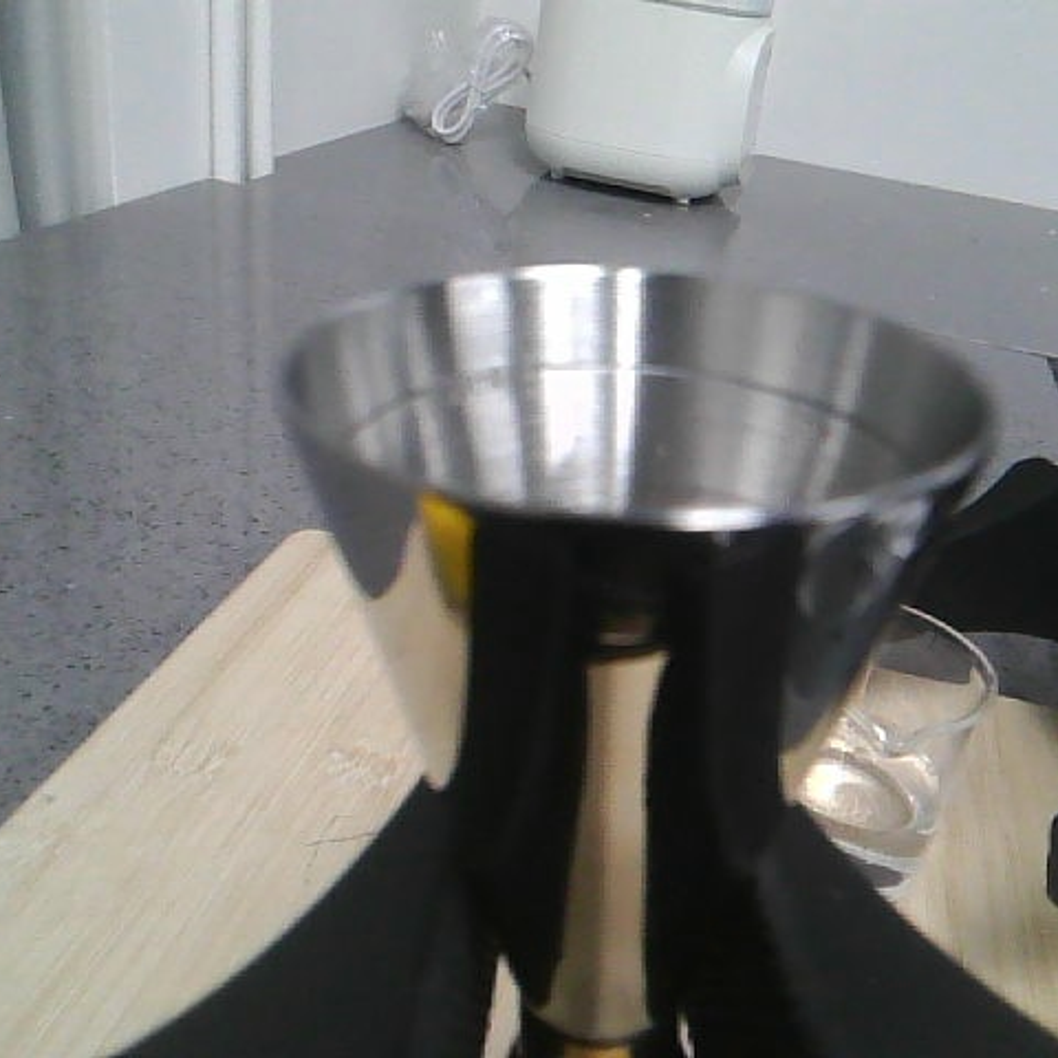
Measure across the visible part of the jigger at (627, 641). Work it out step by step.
True span ≈ 3.6 cm
Edge pixels: (411, 721), (930, 530)
Span in the image = sqrt((930 - 411)^2 + (721 - 530)^2) = 553 px
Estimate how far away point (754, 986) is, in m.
0.071
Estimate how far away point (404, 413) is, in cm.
9.3
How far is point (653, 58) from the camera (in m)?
0.923
